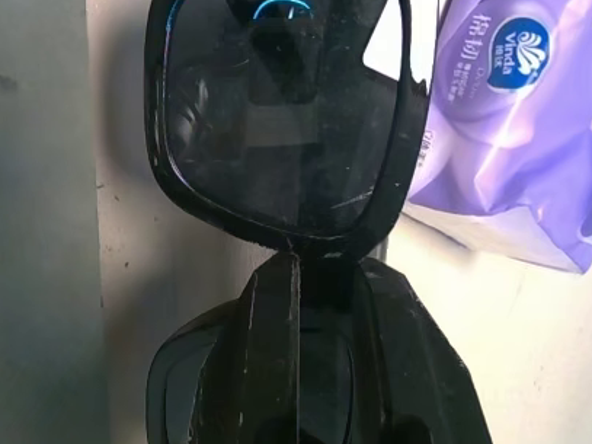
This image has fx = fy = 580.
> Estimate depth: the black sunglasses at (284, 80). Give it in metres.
0.111 m
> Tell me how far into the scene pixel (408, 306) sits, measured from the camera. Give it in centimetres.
10.2 cm
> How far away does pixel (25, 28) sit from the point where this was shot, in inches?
3.6 in
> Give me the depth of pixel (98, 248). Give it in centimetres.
11.0 cm
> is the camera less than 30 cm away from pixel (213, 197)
yep
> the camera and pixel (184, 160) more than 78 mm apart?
yep
